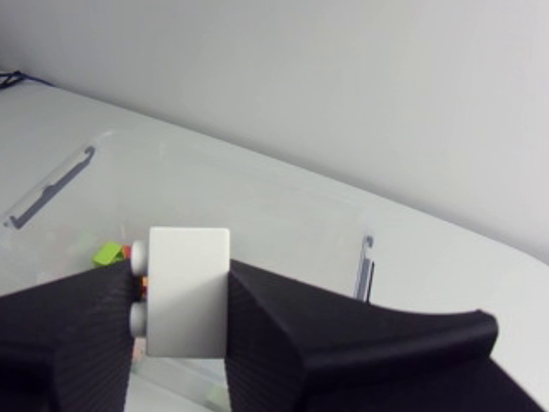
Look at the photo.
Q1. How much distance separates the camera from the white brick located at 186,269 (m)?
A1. It's 0.087 m away.

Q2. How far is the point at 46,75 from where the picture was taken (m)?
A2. About 0.758 m.

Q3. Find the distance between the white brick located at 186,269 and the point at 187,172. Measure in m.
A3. That's roughly 0.288 m.

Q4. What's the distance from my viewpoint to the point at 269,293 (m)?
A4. I'd estimate 0.070 m.

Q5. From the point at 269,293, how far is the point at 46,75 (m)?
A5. About 0.924 m apart.

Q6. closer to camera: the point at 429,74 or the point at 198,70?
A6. That's the point at 429,74.

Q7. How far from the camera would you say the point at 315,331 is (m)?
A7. Around 0.052 m.

